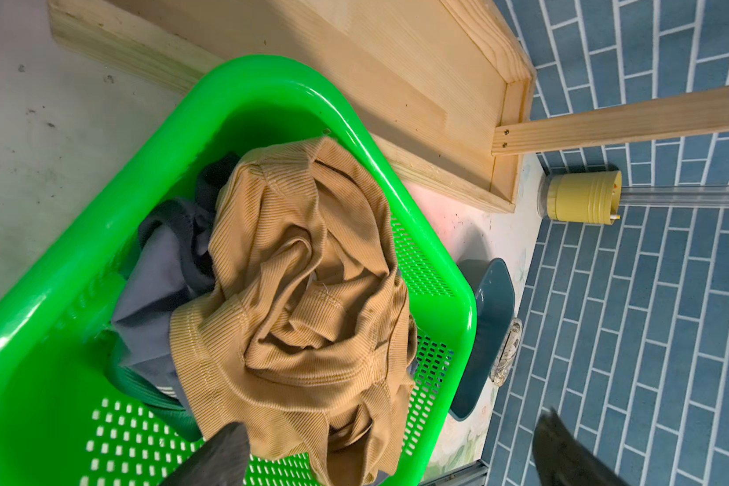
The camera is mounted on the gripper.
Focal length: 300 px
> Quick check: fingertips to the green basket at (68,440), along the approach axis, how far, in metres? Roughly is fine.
Roughly 0.04 metres ahead of the tips.
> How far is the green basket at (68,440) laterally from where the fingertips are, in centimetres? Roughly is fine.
Should be 18 centimetres to the left.
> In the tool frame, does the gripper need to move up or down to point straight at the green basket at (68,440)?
You'd move down.
